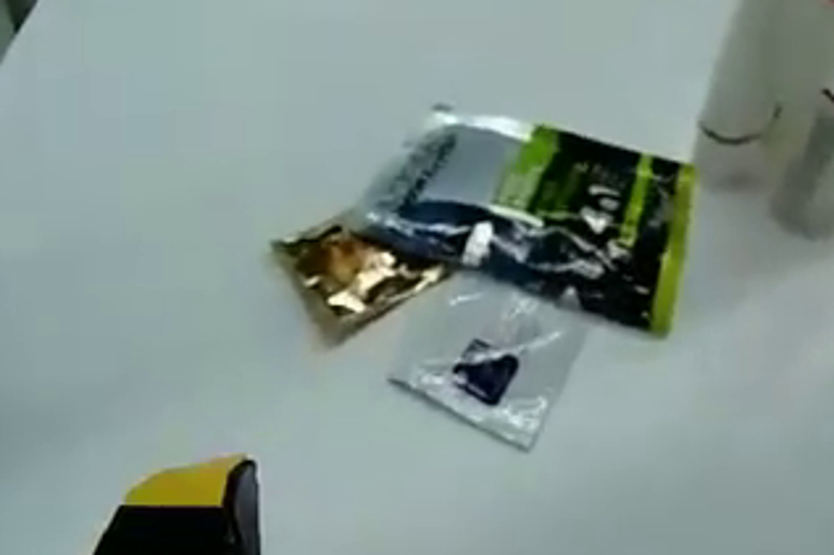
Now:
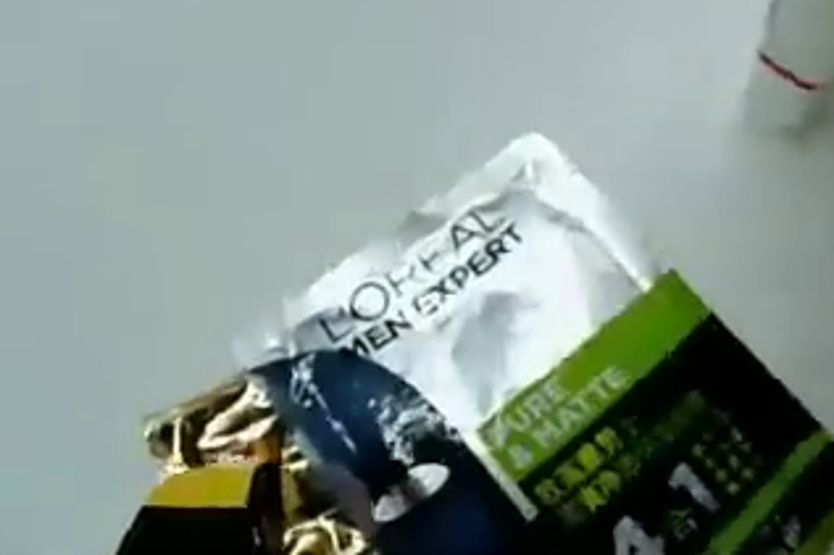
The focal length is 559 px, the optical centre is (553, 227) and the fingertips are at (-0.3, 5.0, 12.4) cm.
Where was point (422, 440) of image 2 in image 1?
[461, 212]
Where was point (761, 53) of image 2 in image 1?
[700, 123]
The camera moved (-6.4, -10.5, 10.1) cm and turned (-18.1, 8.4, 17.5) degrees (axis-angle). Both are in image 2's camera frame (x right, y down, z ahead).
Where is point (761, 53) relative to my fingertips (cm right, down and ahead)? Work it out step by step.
In image 1: (700, 123)
Lens distortion: large, but it mostly cancels out here
With the camera's turn undone = (700, 123) rotated by (18.1, -8.4, -17.5) degrees = (558, -103)
Parallax in x = 558 − 761 = -203 px
Pixels from centre = 558 − 553 = 5 px
Depth = (focal length × move right − pixels from centre × move ahead) ÷ parallax = (559 × (-6.4) − 5 × 10.1) ÷ (-203) = (-3577.6 − 50.5) ÷ (-203) = -3628.1 ÷ (-203) = 17.9 cm
Right of the camera ≈ 7.3 cm
Down from the camera ≈ -6.1 cm
From the fingertips = (right, down, depth) − fingertips = (7.3, -6.1, 17.9) − (-0.3, 5.0, 12.4) = (7.6, -11.1, 5.5) cm
Between the fingers? no
